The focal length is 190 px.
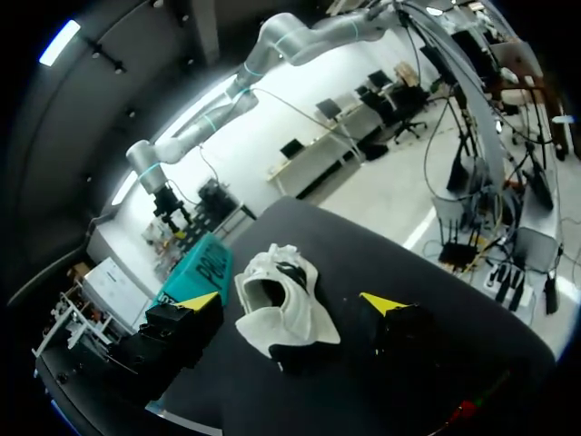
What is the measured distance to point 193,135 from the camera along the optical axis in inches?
24.53

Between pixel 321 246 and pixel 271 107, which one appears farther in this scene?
pixel 271 107

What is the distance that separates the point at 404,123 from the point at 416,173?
1348 mm

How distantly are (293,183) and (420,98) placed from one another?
326.7 cm

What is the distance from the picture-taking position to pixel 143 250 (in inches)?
118.07

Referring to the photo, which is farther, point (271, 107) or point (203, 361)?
point (271, 107)

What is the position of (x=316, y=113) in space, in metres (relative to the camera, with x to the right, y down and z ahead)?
(0.463, -1.993, 3.093)

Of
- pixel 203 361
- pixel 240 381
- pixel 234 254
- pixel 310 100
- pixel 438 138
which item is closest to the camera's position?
pixel 240 381

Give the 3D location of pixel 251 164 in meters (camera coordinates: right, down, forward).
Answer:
(-0.654, -0.969, 3.061)

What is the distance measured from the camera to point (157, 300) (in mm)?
444

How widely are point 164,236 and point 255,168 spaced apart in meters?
2.122

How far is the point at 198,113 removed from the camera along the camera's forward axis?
2689 mm

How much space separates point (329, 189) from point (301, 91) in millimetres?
1938

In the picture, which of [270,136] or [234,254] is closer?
[234,254]

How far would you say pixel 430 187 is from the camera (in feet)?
4.379

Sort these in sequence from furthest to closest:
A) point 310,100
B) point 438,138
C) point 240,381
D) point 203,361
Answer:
point 310,100
point 438,138
point 203,361
point 240,381

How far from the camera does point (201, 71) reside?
2212mm

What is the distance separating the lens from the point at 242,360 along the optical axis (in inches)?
10.86

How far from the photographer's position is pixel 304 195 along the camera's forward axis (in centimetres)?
355.6

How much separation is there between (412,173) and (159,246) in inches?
163.96

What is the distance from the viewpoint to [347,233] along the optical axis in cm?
38.2

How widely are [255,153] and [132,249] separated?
3.044 meters

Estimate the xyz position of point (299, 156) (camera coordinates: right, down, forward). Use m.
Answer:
(0.117, -0.964, 2.681)
